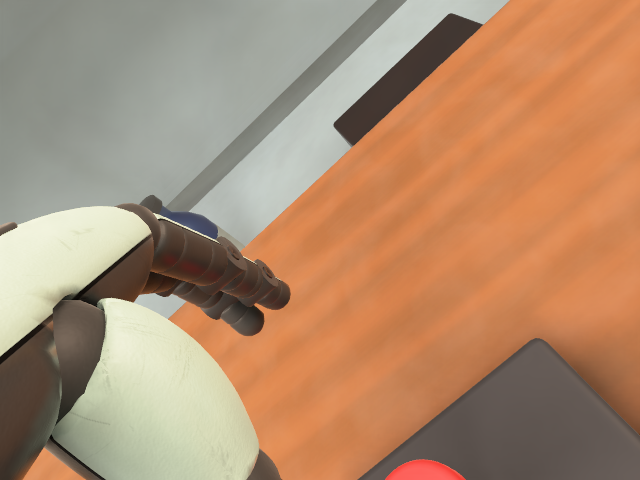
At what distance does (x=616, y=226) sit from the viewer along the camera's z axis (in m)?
0.320

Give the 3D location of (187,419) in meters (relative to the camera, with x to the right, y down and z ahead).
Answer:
(-0.020, 0.027, 0.075)

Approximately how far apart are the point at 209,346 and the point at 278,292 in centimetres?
35.3

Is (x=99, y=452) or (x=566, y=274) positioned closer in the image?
(x=99, y=452)

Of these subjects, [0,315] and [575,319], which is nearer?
[0,315]

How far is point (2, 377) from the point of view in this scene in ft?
0.191

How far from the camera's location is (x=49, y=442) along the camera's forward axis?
2.77 inches

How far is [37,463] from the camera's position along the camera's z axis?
580 mm

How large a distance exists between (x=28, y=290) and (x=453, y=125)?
0.437 m

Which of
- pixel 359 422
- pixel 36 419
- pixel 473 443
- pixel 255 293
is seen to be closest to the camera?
pixel 36 419

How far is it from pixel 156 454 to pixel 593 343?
0.944ft

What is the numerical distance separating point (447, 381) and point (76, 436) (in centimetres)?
29.7

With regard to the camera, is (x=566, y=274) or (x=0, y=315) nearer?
(x=0, y=315)

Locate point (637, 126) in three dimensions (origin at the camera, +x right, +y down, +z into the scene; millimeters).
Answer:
(221, -79, 348)

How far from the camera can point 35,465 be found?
58.0cm

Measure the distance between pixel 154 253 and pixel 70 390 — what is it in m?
0.056

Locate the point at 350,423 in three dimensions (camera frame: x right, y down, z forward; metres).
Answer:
(0.022, 0.133, 0.361)

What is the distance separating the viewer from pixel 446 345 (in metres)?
0.347

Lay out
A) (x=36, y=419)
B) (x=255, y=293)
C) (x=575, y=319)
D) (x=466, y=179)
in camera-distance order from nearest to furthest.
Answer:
(x=36, y=419), (x=255, y=293), (x=575, y=319), (x=466, y=179)

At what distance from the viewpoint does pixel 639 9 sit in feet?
1.313

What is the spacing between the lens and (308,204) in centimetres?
52.8

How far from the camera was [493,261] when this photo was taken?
36.0 cm

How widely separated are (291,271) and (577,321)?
0.858ft
